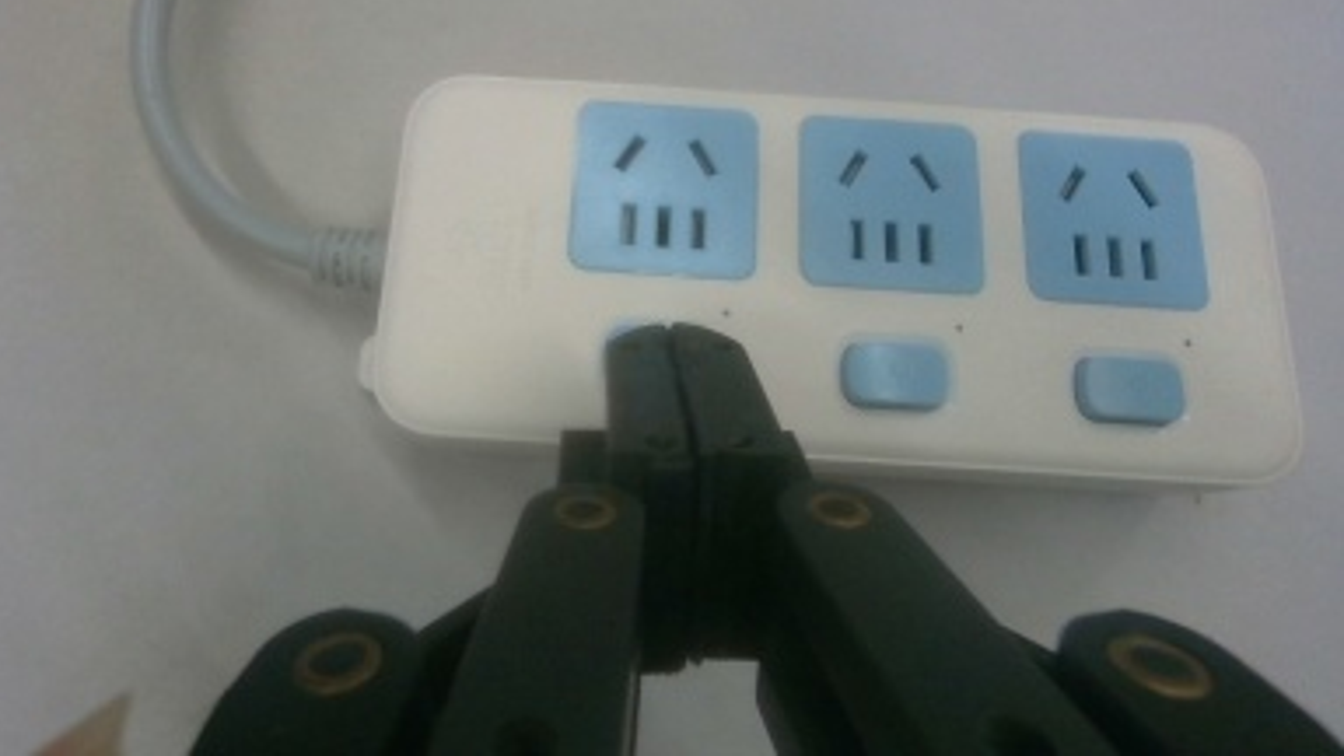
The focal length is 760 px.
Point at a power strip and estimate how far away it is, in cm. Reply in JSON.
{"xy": [985, 274], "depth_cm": 13.8}
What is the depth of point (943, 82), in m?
0.181
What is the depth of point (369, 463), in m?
0.158
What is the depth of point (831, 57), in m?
0.182
